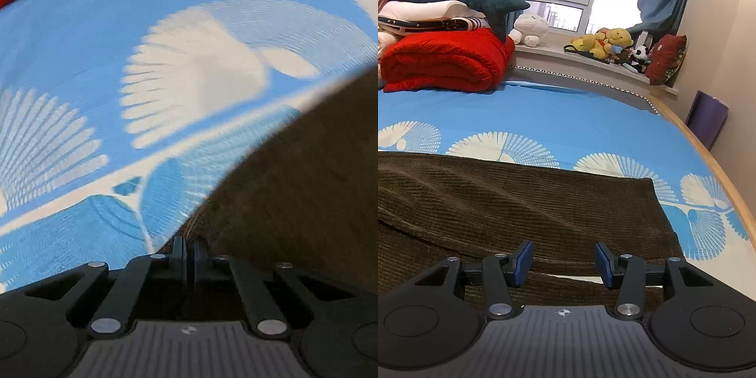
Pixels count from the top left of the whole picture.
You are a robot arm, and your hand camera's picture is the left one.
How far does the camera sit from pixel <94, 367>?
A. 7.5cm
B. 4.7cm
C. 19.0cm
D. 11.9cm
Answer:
B.
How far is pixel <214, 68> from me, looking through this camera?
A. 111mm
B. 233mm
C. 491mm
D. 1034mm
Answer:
B.
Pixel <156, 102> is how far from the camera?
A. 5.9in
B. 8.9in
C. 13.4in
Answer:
B.
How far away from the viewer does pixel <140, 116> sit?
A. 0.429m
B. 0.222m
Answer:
B.
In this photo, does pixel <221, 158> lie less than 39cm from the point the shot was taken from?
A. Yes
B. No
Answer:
A.
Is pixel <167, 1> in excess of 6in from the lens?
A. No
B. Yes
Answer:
B.
